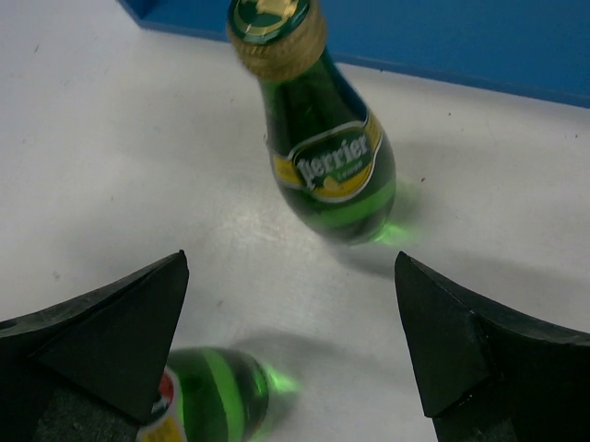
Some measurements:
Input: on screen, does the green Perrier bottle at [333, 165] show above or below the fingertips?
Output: above
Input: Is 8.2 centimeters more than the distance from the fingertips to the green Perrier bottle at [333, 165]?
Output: yes
